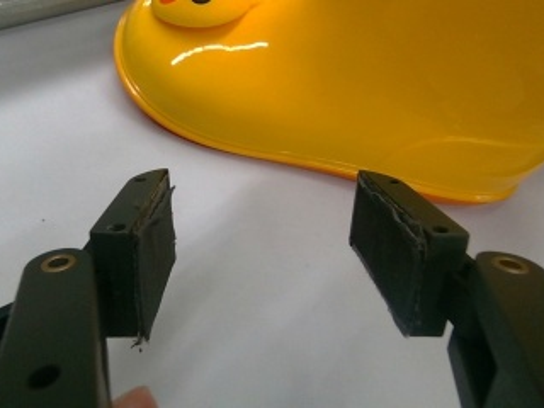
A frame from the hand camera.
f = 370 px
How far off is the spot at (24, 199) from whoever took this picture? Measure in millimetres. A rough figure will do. Roughly 134 millimetres.
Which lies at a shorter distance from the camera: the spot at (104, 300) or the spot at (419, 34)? The spot at (104, 300).
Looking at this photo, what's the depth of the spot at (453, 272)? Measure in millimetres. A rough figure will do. Roughly 78 millimetres.
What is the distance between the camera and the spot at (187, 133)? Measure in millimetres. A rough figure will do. Roughly 169 millimetres.
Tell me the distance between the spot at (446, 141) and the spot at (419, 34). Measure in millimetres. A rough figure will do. Roughly 49 millimetres.
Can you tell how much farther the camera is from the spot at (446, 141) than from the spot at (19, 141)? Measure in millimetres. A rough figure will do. Roughly 29 millimetres.
